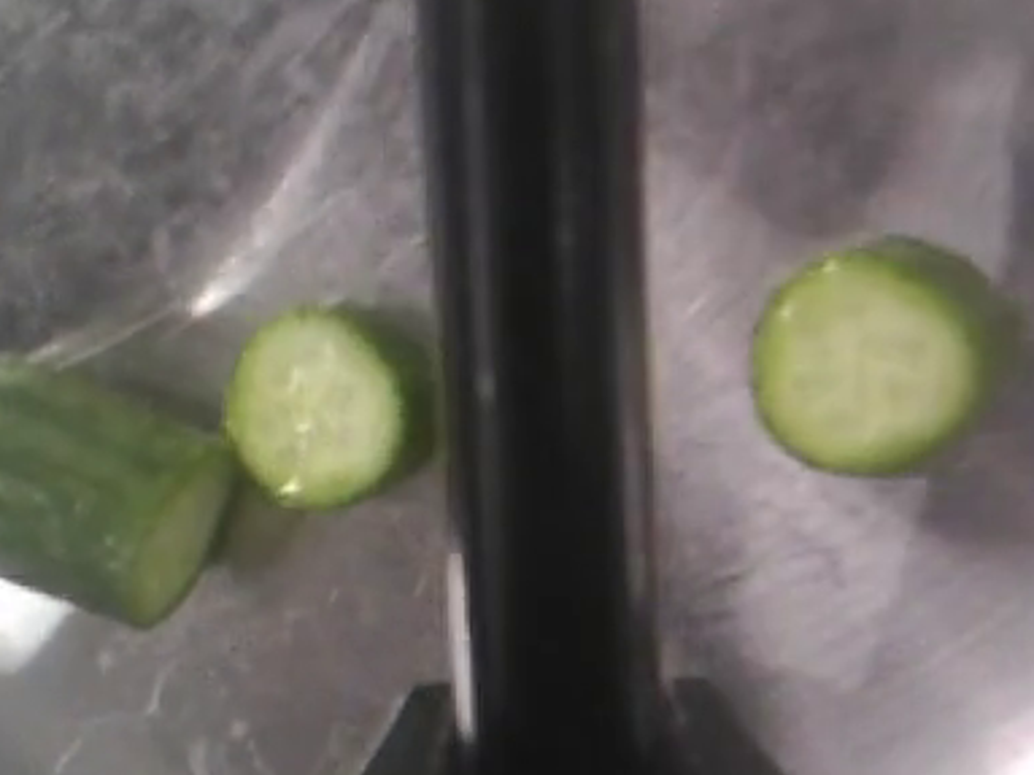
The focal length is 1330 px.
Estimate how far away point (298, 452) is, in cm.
14.9
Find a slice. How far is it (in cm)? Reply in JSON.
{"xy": [881, 344], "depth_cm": 12.5}
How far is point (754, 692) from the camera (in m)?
0.158
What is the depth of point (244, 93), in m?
0.161
